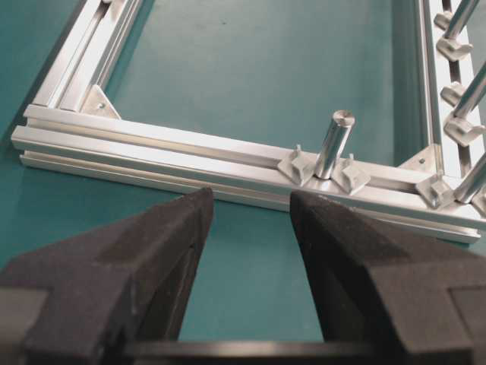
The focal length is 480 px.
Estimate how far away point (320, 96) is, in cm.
38.0
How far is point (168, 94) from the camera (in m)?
0.370
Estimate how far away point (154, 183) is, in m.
0.319
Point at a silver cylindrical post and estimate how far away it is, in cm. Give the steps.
Pixel: (343, 119)
Edge pixels: (323, 141), (343, 148)
Apparent size = √((343 - 323)² + (148 - 141)²) = 21 px
Physical size ≈ 1.2 cm
Depth = focal length · physical size / apparent size = 480 · 1.2 / 21 = 27.4 cm
